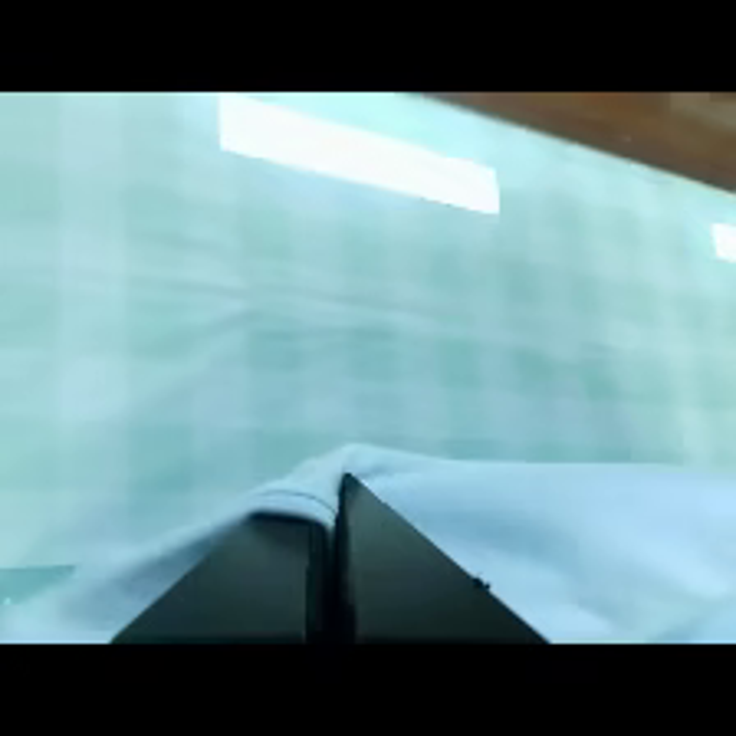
- what depth is the surface at x=31, y=271 at
Measure in inches. Tell me briefly.
- I'd say 17.6 inches.
- Tell me how far into the scene the surface at x=119, y=395 sits, measured from the camera. Measure in inches. Tell me briefly.
- About 17.7 inches.
- Could you estimate how much farther the surface at x=688, y=395 is from the camera than the surface at x=93, y=524, in inches? Tell me briefly.
- Roughly 11.7 inches farther from the camera.
- Which is further off, the surface at x=349, y=326 or the surface at x=570, y=146? Tell me briefly.
- The surface at x=570, y=146, I'd say.
- Please tell me the depth of the surface at x=290, y=313 as seen from the camera. Measure in inches. Tell me briefly.
- I'd say 20.7 inches.
- The surface at x=570, y=146 from the surface at x=119, y=395, distance, in inches? Tell me briefly.
- The distance is about 19.4 inches.
